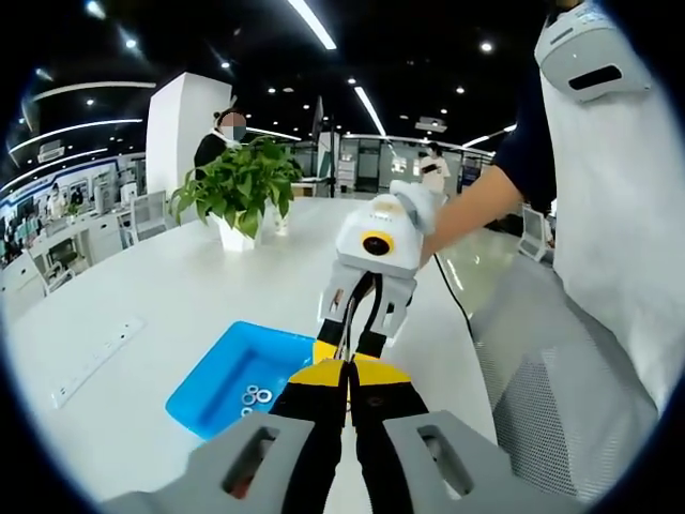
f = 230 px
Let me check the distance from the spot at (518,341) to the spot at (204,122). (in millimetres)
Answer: 3820 millimetres
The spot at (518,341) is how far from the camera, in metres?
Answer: 0.24 metres
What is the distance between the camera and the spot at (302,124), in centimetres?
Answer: 495 centimetres
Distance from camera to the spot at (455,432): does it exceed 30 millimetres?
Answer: yes
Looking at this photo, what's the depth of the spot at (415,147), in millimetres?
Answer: 5014 millimetres
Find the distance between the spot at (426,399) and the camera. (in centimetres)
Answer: 23 centimetres
